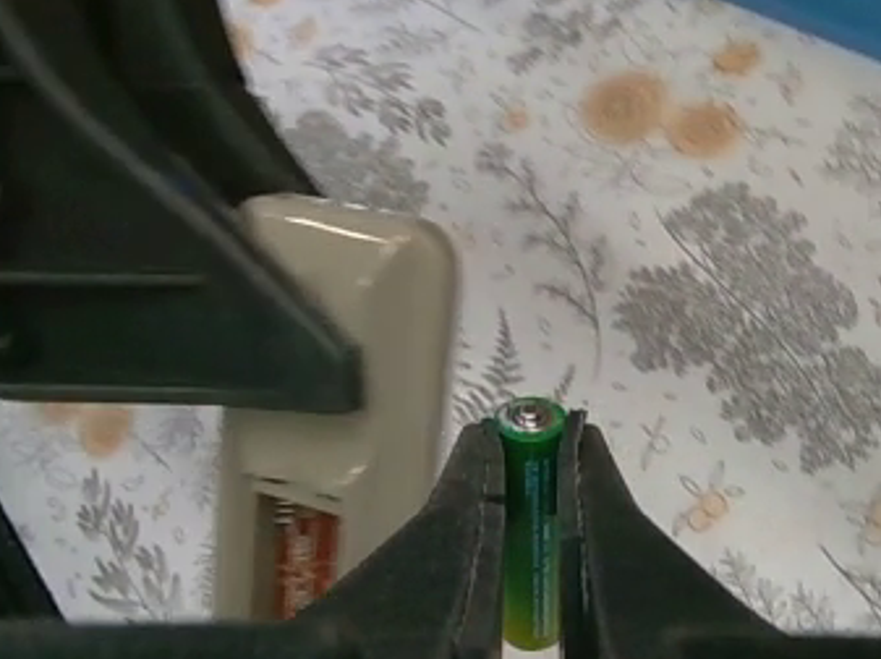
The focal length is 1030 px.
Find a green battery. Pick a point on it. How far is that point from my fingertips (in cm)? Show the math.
Where the fingertips would meet: at (537, 449), depth: about 14.9 cm
Green battery: at (531, 422), depth: about 13.5 cm
Ahead = object depth - fingertip depth = 13.5 - 14.9 = -1.4 cm
Right of the fingertips: about -0.1 cm
Down from the fingertips: about -0.5 cm
Straight-line distance = sqrt(ahead^2 + right^2 + down^2) = sqrt((-1.4)^2 + (-0.1)^2 + (-0.5)^2) = 1.5 cm
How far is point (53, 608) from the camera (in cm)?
45.3
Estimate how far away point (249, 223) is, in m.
0.199
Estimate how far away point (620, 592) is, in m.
0.086
